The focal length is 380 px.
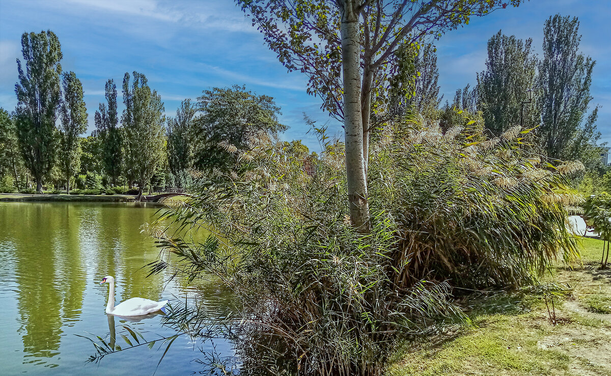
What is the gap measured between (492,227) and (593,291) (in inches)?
57.6

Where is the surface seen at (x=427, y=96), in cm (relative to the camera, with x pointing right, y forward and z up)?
(856, 2697, 644)

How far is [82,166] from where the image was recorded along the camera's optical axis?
182 feet

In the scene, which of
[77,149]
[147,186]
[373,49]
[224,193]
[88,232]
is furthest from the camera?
[147,186]

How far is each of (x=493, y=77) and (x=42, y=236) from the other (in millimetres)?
31675

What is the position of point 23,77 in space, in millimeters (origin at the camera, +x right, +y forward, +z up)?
(-26145, 35625, 10250)

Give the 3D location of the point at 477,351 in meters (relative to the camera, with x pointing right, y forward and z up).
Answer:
(1.51, 3.37, -1.44)

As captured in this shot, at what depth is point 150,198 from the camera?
4097cm

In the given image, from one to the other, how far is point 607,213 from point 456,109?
3.66 meters

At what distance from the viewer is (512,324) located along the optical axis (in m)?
3.81

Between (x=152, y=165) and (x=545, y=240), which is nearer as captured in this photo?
(x=545, y=240)

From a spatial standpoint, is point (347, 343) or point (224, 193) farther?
point (224, 193)

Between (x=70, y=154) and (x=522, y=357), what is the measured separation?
140 ft

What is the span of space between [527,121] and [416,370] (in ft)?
87.7

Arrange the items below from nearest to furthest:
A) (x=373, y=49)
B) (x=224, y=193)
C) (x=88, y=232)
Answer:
(x=224, y=193) < (x=373, y=49) < (x=88, y=232)

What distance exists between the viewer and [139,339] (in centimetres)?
551

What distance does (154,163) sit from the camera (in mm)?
39531

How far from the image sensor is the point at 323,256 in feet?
12.0

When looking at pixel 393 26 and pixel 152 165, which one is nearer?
pixel 393 26

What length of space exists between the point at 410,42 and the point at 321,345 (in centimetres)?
449

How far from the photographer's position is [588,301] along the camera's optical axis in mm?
4199

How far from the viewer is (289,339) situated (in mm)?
3768

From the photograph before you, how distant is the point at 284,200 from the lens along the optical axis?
165 inches
